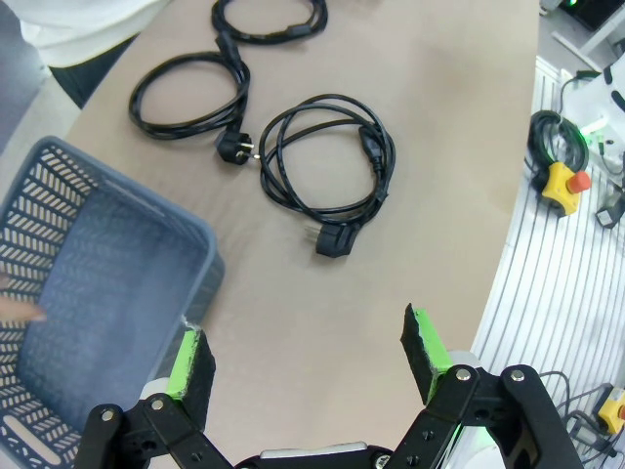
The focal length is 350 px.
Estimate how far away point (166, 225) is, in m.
0.359
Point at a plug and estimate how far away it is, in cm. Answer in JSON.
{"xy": [235, 146], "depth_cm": 37.7}
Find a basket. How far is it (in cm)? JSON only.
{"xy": [120, 266], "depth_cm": 36.7}
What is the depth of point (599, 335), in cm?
55.9
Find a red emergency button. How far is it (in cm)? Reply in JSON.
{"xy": [580, 183], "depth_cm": 50.7}
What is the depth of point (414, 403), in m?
0.371
